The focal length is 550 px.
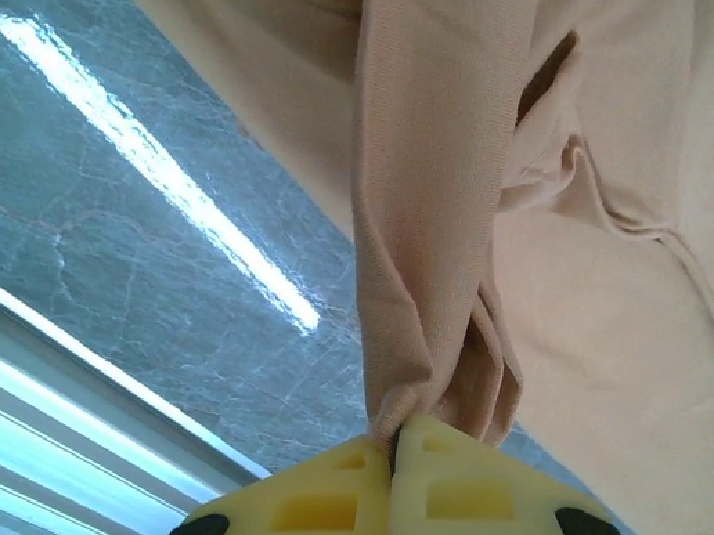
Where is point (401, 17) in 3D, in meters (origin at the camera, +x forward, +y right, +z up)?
(0.118, 0.010, 0.055)

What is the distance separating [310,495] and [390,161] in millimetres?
76

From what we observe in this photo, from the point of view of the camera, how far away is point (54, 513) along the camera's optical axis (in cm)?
21.8

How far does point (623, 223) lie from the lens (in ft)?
0.579

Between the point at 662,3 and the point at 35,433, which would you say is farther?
the point at 35,433

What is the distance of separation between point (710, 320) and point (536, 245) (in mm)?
92

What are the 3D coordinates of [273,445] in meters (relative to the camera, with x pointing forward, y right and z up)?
(0.218, -0.033, -0.070)

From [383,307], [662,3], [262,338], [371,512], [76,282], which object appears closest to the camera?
[371,512]

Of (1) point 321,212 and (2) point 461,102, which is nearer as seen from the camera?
(2) point 461,102

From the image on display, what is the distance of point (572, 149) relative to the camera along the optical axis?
0.156 m

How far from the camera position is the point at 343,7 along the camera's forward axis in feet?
0.429

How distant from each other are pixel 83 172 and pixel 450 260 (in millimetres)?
99

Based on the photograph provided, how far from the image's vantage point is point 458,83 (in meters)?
0.120

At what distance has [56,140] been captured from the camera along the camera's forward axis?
14.0 centimetres

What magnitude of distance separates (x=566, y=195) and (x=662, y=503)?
0.705ft

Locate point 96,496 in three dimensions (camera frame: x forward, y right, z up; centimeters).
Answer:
(21.7, -10.0, -8.8)

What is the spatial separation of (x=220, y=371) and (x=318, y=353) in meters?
0.034

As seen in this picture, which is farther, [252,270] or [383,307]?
[252,270]

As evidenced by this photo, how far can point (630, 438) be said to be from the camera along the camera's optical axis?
253mm

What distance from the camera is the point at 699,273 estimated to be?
19.8 cm

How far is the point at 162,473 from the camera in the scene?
214mm

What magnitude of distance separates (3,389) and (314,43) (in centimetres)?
14.8

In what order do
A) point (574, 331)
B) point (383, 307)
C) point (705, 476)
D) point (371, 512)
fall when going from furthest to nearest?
1. point (705, 476)
2. point (574, 331)
3. point (383, 307)
4. point (371, 512)
